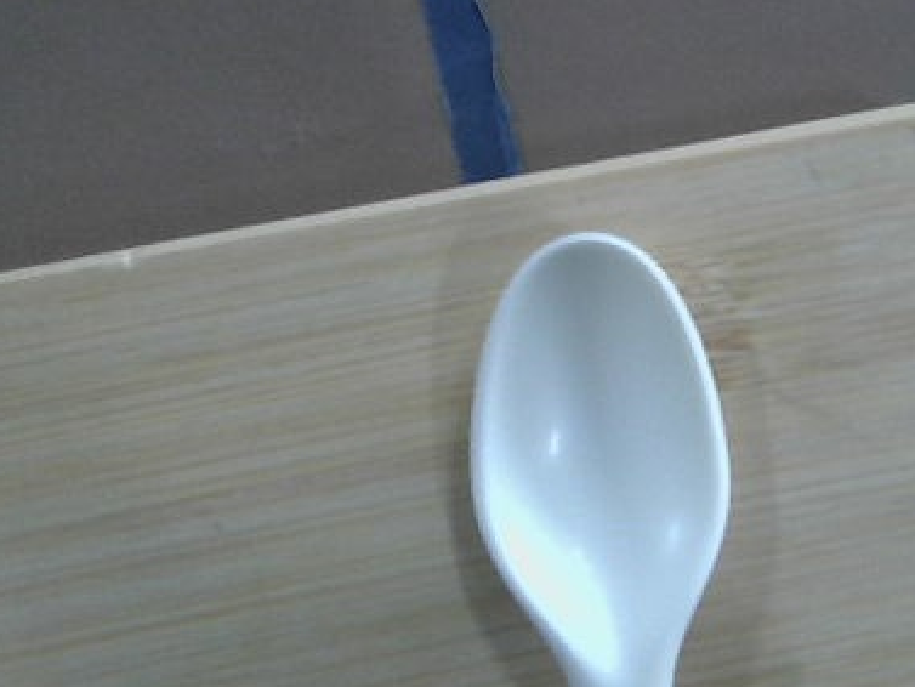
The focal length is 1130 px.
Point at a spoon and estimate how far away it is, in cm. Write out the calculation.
Location: (598, 426)
Edge pixels: (476, 511), (726, 511)
Size in the image = 726 - 476 = 250 px
Actual size ≈ 3.3 cm
Depth = focal length · actual size / size in the image = 1130 · 3.3 / 250 = 14.9 cm
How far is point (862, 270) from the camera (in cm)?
16.3
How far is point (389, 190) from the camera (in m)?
0.174
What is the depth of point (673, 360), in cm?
15.1
